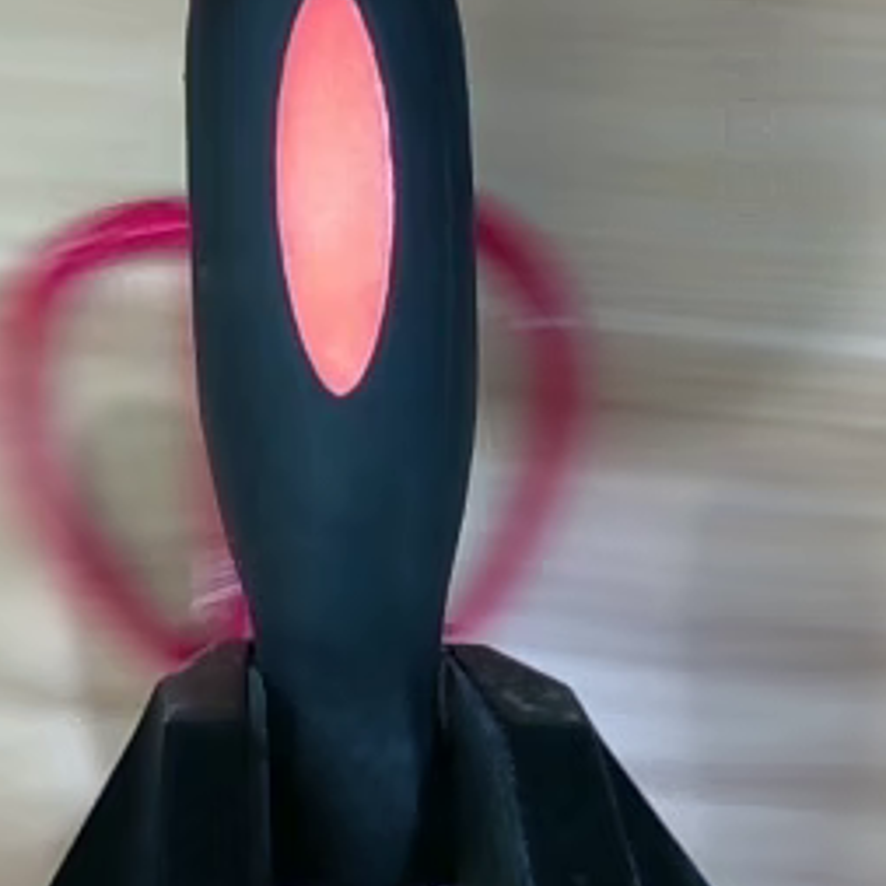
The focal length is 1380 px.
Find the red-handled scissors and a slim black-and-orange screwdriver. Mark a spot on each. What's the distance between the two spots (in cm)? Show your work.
Red-handled scissors: pixel (22, 450), depth ~ 23.1 cm
Slim black-and-orange screwdriver: pixel (334, 302), depth ~ 10.9 cm
Offset across the image ~ 4.5 cm
Depth offset = 23.1 - 10.9 = 12.2 cm
Total distance = sqrt(offset across the image**2 + depth offset**2) = sqrt(4.5**2 + 12.2**2) = 13.0 cm
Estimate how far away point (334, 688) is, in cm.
11.4
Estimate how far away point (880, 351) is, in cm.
23.7
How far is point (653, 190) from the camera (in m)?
0.243
